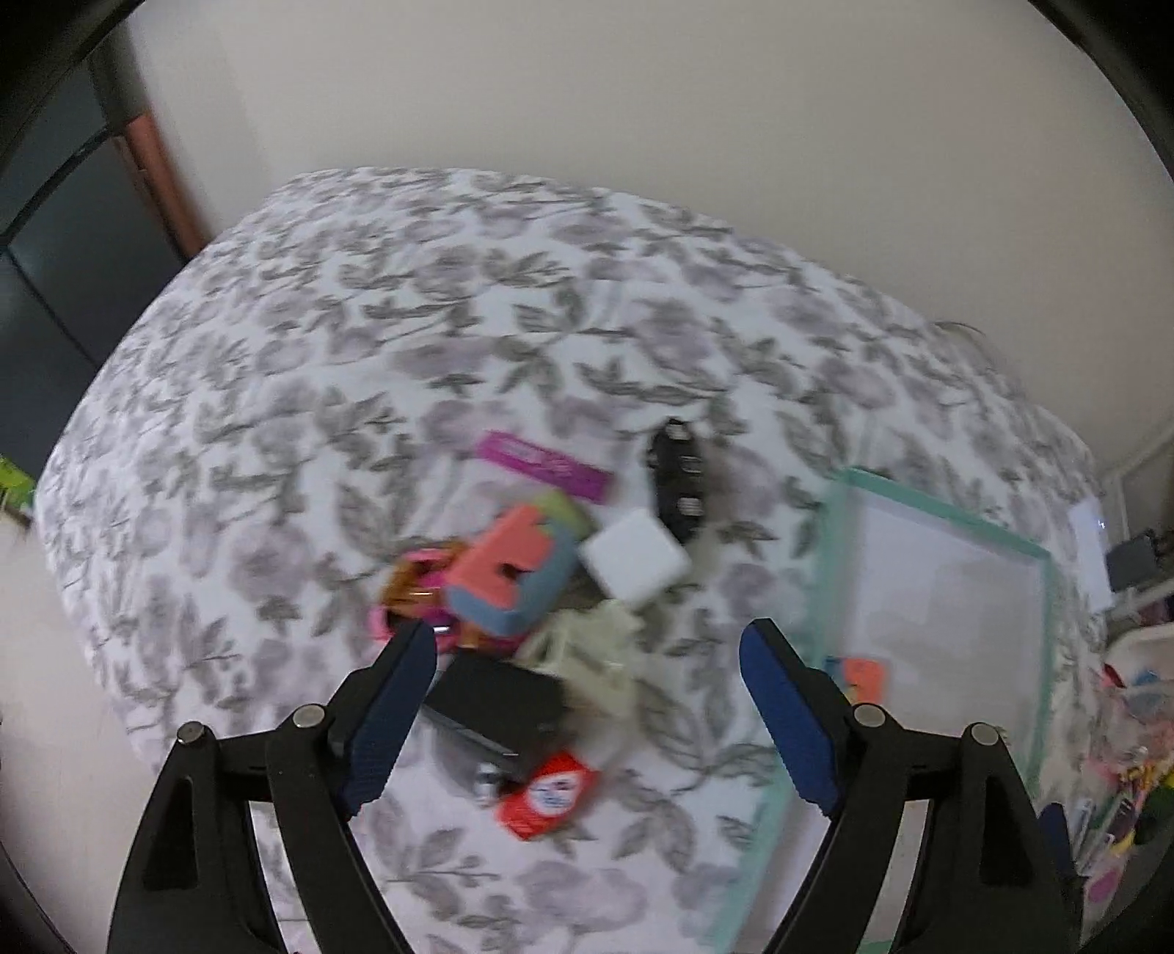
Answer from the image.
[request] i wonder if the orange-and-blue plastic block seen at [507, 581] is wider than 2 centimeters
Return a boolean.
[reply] true
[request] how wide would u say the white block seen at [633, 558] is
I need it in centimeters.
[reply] 4.3
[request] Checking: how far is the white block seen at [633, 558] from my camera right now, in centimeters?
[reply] 21.7
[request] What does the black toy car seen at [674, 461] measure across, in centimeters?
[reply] 2.7
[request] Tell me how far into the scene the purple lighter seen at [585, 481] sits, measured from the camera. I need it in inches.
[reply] 9.9
